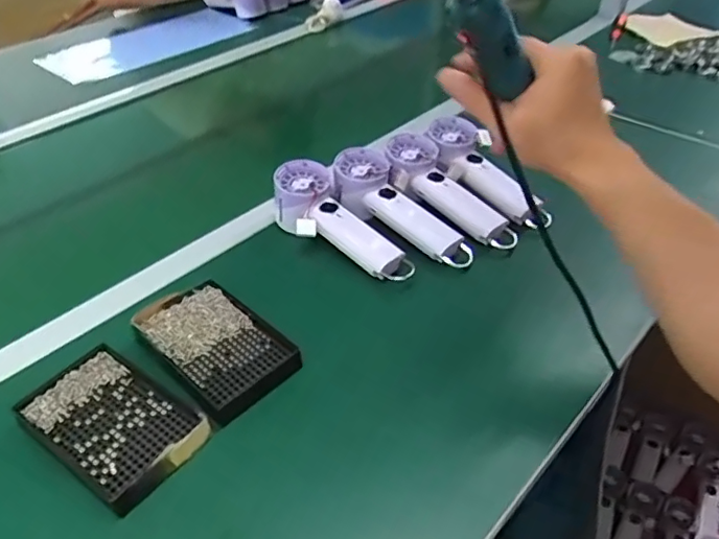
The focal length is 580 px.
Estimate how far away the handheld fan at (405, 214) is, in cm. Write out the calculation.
Opposite edges: (346, 148), (464, 269)
Actual size ≈ 18.7 cm
Size in the image = √((464 - 346)² + (269 - 148)²) = 169 px
Distance from the camera = focal length × actual size / size in the image = 580 × 18.7 / 169 = 64.2 cm
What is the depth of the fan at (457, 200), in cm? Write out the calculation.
Opposite edges: (396, 134), (506, 250)
Actual size ≈ 18.5 cm
Size in the image = √((506 - 396)² + (250 - 134)²) = 160 px
Distance from the camera = focal length × actual size / size in the image = 580 × 18.5 / 160 = 67.1 cm
